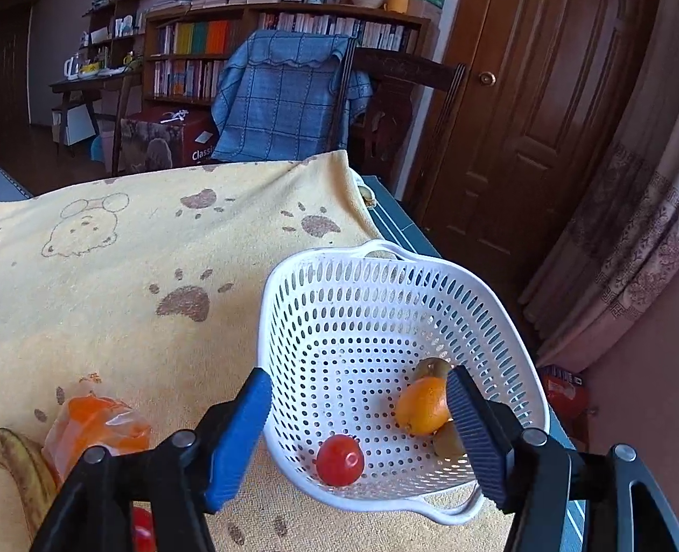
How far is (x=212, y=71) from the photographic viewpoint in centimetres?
139.7

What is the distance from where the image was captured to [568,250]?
1087 millimetres

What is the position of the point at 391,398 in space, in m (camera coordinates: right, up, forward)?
(0.037, -0.088, 0.227)

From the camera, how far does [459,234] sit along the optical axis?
60.17 inches

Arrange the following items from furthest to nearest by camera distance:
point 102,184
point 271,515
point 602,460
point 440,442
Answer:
point 102,184 → point 440,442 → point 271,515 → point 602,460

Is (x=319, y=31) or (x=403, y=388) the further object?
(x=319, y=31)

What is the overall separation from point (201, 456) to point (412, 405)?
0.156 meters

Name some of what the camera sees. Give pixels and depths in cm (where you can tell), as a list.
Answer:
- yellow paw-print towel (120, 280): 25.0 cm
- red tomato (338, 460): 15.9 cm
- spotted banana (22, 469)
- white perforated basket (308, 303): 23.3 cm
- blue blanket (281, 98): 112.0 cm

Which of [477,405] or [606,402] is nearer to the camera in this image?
[477,405]

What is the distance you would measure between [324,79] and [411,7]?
44.2 centimetres

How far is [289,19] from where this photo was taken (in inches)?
44.07

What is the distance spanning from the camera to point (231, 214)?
0.348m

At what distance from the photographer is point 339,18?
3.445 ft

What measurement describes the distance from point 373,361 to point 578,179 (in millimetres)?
1424

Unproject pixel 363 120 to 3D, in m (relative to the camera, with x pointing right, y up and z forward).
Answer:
(0.081, 0.557, 1.098)

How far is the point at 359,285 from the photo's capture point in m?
0.240

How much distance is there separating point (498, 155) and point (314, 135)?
78.7cm

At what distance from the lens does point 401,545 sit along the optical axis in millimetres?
147
